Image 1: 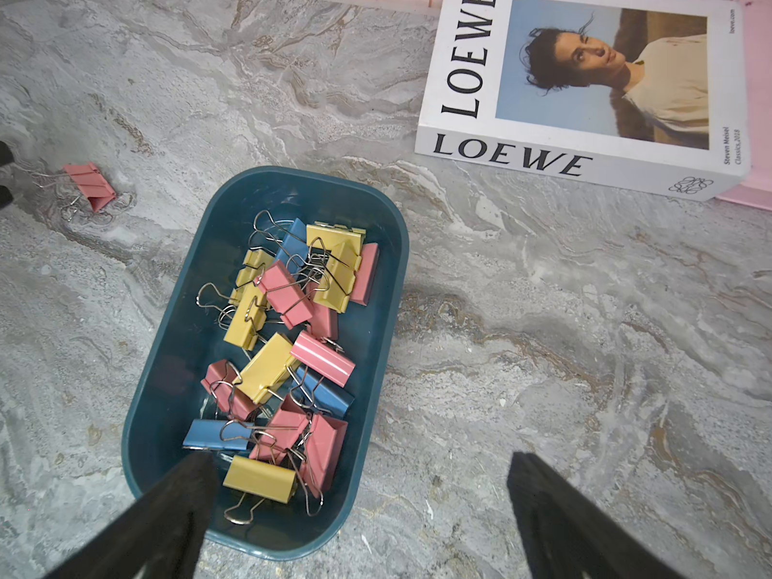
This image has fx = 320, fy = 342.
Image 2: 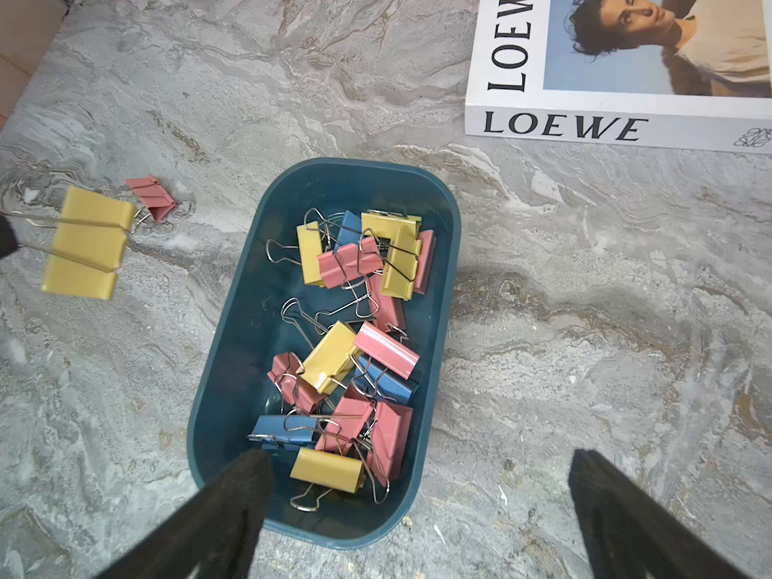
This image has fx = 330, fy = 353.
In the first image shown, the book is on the right.
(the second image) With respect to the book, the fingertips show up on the left side of the frame.
